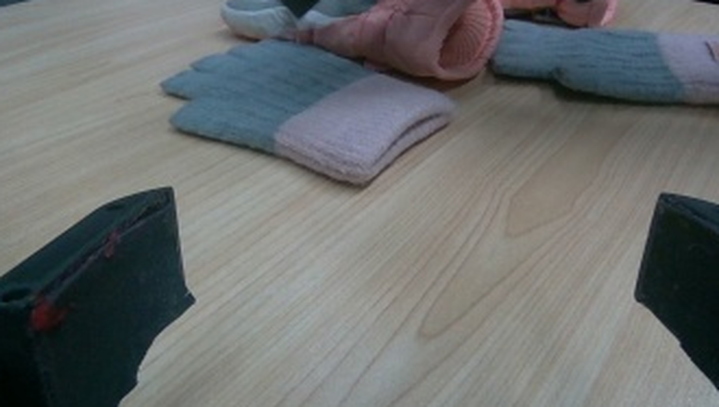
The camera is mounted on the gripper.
Using depth, how far is the surface at x=214, y=116 from the surface at x=423, y=266? Roughly 136 millimetres
the depth at the surface at x=212, y=205? Roughly 199 millimetres
Please determine how far apart the surface at x=232, y=403 and the surface at x=382, y=146 are. Roughly 120 millimetres
